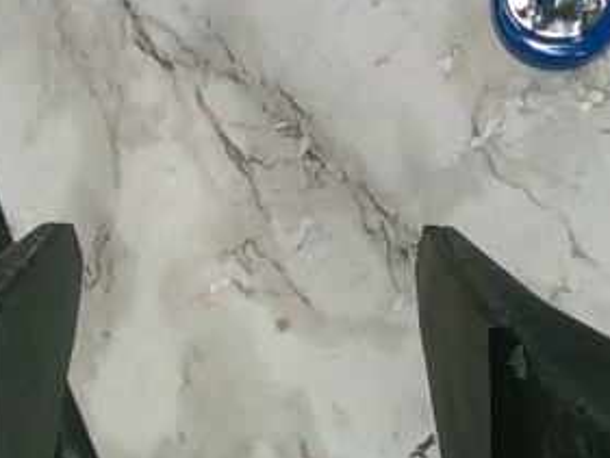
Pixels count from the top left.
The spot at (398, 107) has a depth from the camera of 28.2 cm.
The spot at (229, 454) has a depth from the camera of 28.8 cm.
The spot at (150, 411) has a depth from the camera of 29.4 cm.
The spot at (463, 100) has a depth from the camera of 27.9 cm.
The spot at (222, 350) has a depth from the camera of 29.0 cm.
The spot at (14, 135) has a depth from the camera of 30.8 cm.
